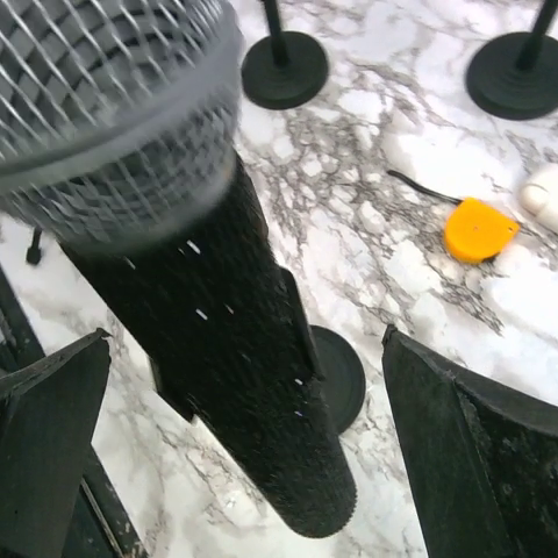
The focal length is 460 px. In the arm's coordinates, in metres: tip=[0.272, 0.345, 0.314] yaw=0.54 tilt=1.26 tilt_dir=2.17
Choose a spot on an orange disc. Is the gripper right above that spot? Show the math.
Orange disc: pixel (479, 227)
Going straight down, the gripper lands at: (244, 341)
Offset right in the image ≈ 0.167 m
Offset up in the image ≈ 0.168 m
Image right, in the arm's axes = (cos(yaw), sin(yaw)) = (cos(0.54), sin(0.54)) = (0.858, 0.514)
Image up, in the arm's axes = (-sin(yaw), cos(yaw)) = (-0.514, 0.858)
Move = offset right × image right + offset up × image up = 0.167 × (0.858, 0.514) + 0.168 × (-0.514, 0.858) = (0.057, 0.230) m
Target = tip + move = (0.272, 0.345) + (0.057, 0.230) = (0.329, 0.575) m
Length of the move = √(0.057² + 0.230²) = 0.237 m
Lined up (within 0.02 m)? 0.237 ≥ 0.02, so no
